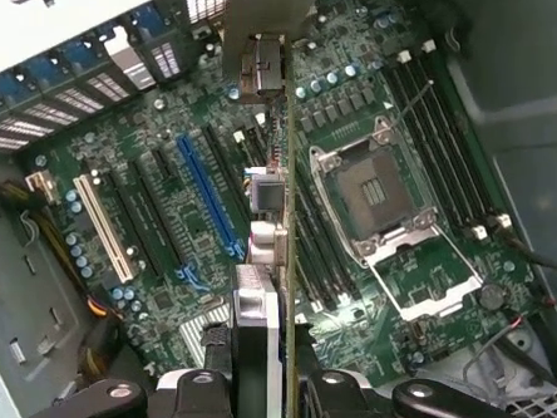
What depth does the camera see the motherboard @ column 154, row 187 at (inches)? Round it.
around 15 inches
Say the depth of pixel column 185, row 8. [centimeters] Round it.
around 29 centimeters
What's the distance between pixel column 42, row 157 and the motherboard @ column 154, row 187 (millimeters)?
around 88 millimeters
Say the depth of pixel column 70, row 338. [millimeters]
around 321 millimeters
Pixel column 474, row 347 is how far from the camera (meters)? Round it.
around 0.41 meters
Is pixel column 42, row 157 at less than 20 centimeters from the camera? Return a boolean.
false
